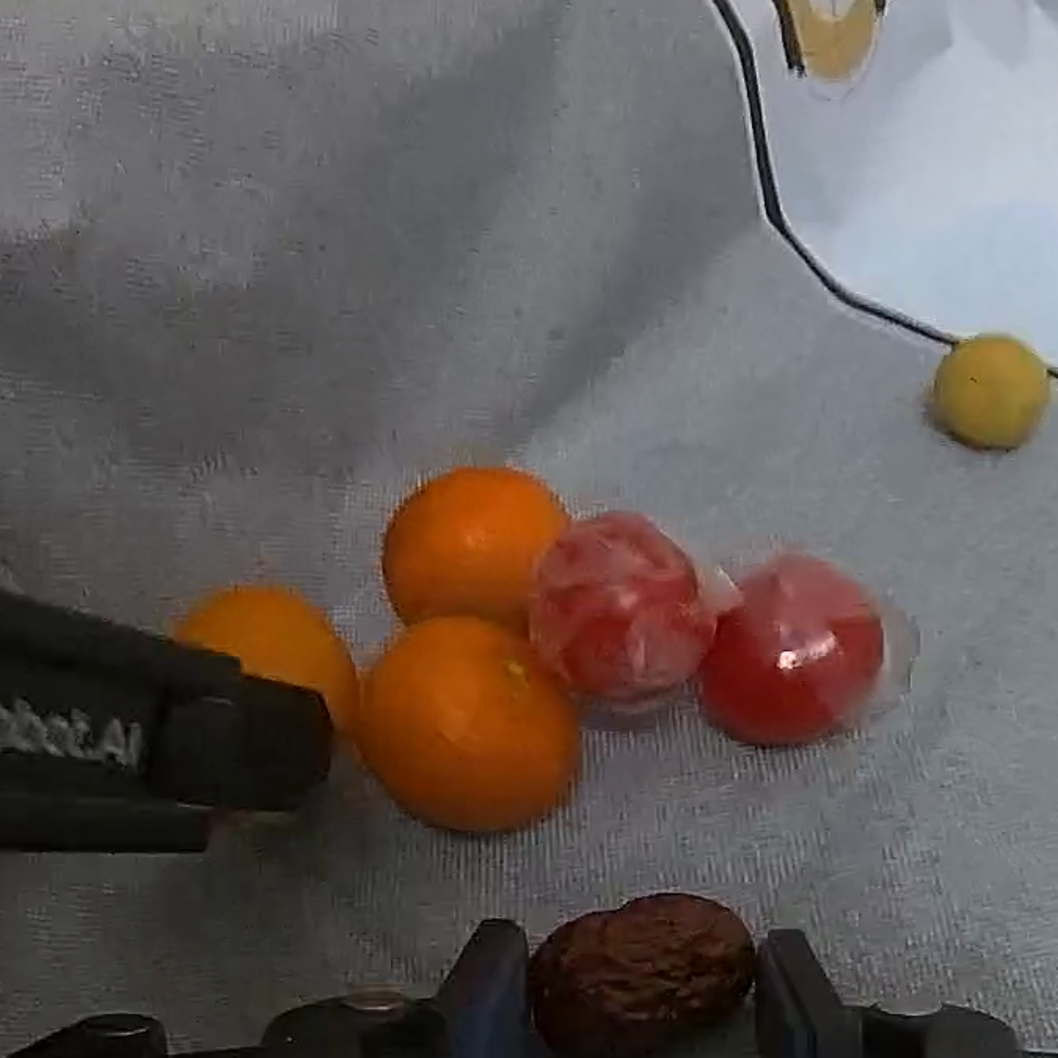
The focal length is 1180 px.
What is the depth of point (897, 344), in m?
0.280
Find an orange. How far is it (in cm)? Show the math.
Location: (466, 727)
Endpoints: (397, 637), (535, 820)
Span in pixels = √((535 - 397)² + (820 - 637)²) = 229 px
Physical span ≈ 3.8 cm
Distance = focal length · physical span / span in pixels = 1180 · 3.8 / 229 = 19.6 cm
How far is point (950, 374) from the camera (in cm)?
24.7
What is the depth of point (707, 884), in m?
0.188
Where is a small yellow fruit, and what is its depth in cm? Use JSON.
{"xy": [989, 388], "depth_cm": 24.3}
